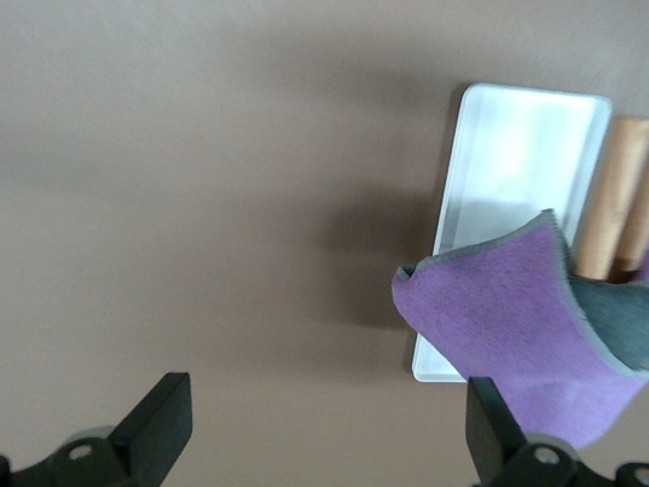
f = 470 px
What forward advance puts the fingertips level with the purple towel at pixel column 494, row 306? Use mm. 83 mm
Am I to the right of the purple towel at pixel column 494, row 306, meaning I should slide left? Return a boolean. false
